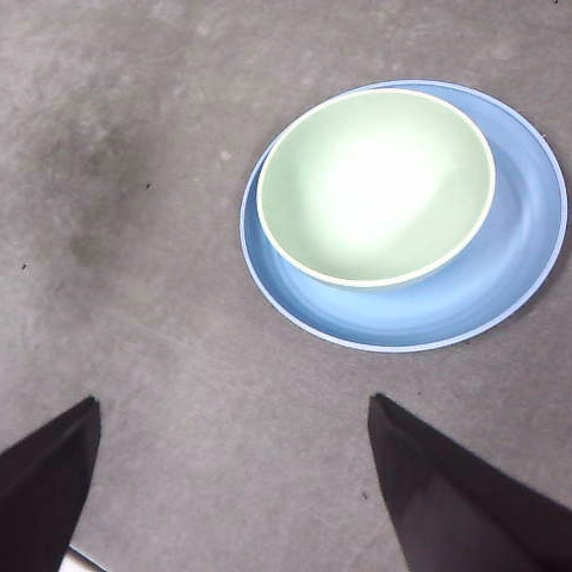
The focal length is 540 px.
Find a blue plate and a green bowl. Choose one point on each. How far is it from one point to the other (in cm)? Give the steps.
Blue plate: at (510, 263), depth ≈ 33.2 cm
Green bowl: at (375, 186), depth ≈ 38.5 cm
Gap in the image plane ≈ 8.9 cm
Depth gap = 38.5 − 33.2 = 5.3 cm
Straight-line distance = √(gap in the image plane² + depth gap²) = √(8.9² + 5.3²) = 10.4 cm
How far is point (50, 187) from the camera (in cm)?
47.0
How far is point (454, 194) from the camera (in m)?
0.344
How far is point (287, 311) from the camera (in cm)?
34.6
